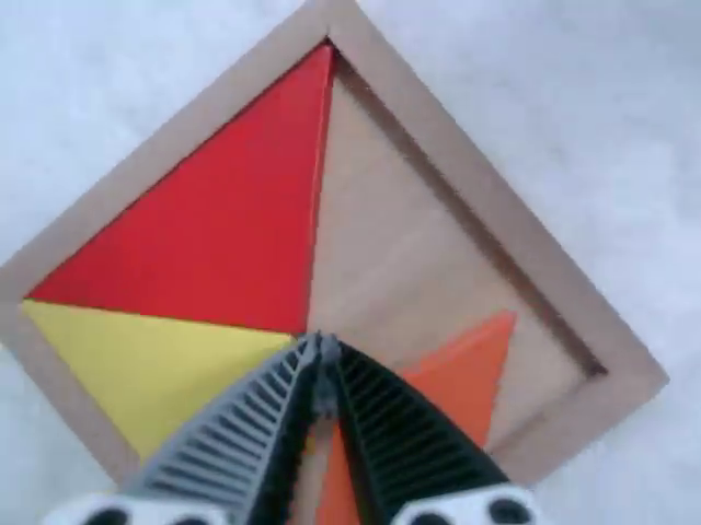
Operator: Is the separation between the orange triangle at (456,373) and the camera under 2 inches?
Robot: no
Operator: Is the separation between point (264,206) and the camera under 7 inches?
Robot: yes
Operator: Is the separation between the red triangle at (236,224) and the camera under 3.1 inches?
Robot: no
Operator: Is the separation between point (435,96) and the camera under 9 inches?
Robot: yes
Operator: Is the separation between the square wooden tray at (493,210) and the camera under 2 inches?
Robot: no
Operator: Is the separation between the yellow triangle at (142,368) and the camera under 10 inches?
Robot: yes
